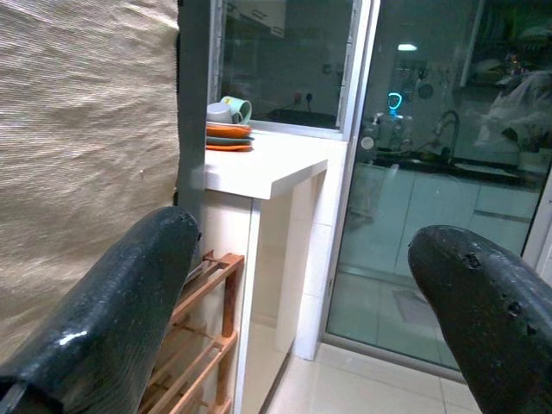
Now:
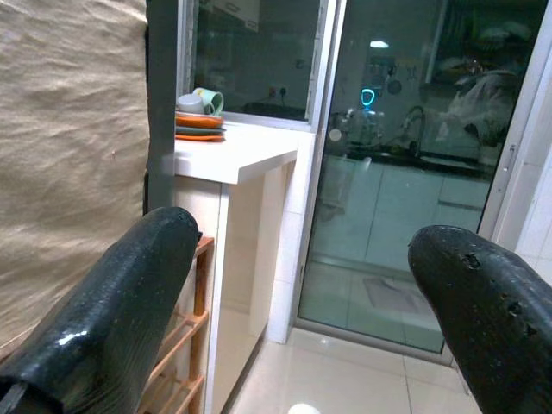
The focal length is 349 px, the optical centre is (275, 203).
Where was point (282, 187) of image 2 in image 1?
[312, 198]
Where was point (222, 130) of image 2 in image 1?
[250, 139]
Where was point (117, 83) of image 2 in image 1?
[146, 96]
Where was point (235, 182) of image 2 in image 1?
[268, 197]
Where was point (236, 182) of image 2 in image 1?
[269, 197]
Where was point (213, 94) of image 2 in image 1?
[241, 102]
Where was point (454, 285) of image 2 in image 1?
on the gripper
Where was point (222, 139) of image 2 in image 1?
[250, 148]
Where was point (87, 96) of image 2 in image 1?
[114, 111]
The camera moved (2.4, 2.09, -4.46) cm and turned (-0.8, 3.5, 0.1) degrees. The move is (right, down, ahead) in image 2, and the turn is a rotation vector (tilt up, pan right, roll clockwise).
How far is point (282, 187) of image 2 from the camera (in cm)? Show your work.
Match in image 1: (312, 198)
Lens distortion: small
With the camera's turn undone = (312, 198) rotated by (0.8, -3.5, -0.1) degrees = (291, 193)
Disparity in x = 291 − 282 = 9 px, too small to triangulate
Estimated depth ≈ 107.7 cm
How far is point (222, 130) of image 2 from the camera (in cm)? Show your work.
Match in image 1: (250, 139)
Lens distortion: small
With the camera's turn undone = (250, 139) rotated by (0.8, -3.5, -0.1) degrees = (228, 134)
Disparity in x = 228 − 222 = 6 px, too small to triangulate
Estimated depth ≈ 104.8 cm
